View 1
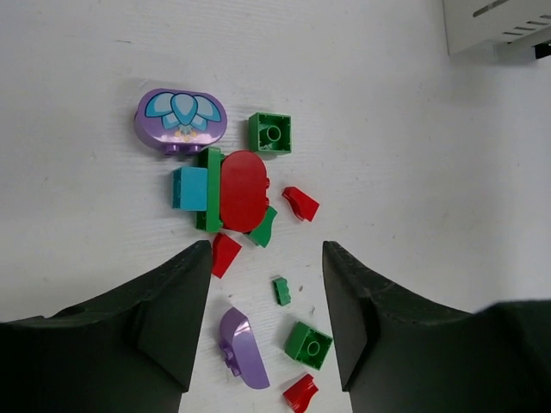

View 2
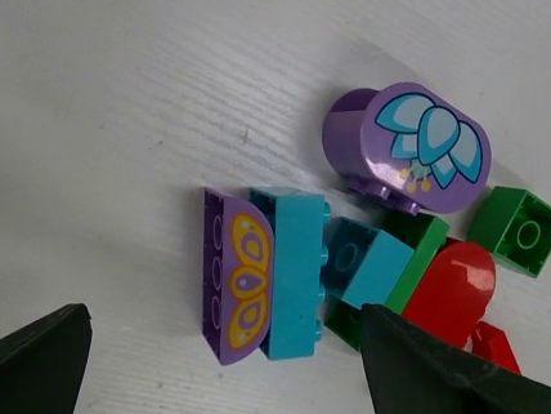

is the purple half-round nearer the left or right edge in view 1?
Left.

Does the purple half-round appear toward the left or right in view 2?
Right.

